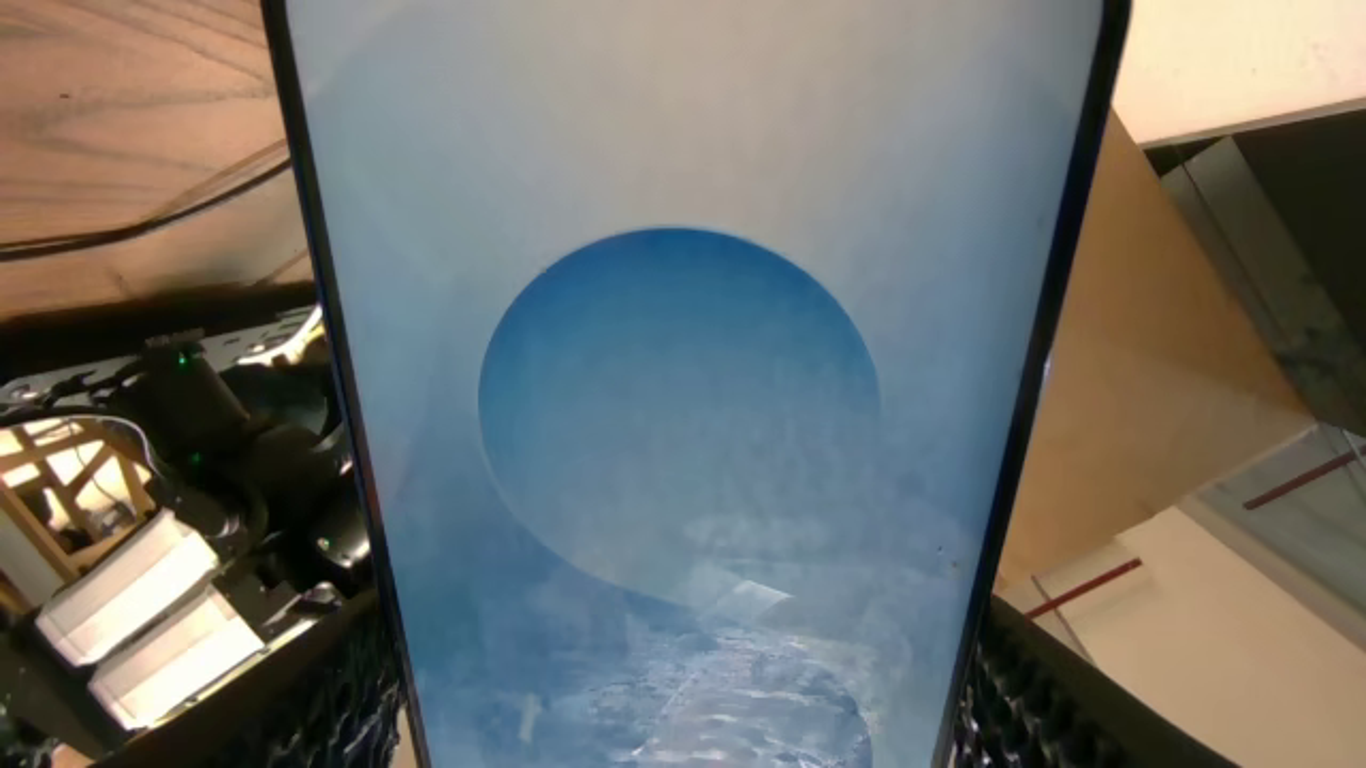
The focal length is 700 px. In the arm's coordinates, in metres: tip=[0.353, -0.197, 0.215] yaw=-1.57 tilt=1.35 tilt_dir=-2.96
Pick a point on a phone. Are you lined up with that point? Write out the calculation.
Phone: at (694, 220)
Spot straight below the gripper: (681, 630)
Error right in the image ~ 0.034 m
Error up in the image ~ 0.015 m
Image right, in the arm's axes = (cos(yaw), sin(yaw)) = (cos(-1.57), sin(-1.57)) = (0.001, -1.000)
Image up, in the arm's axes = (-sin(yaw), cos(yaw)) = (1.000, 0.001)
Move = error right * image right + error up * image up = 0.034 * (0.001, -1.000) + 0.015 * (1.000, 0.001) = (0.015, -0.034) m
Target = tip + move = (0.353, -0.197) + (0.015, -0.034) = (0.368, -0.231) m
Length of the move = sqrt(0.015**2 + (-0.034)**2) = 0.037 m
Lined up (within 0.02 m)? 0.037 >= 0.02, so no
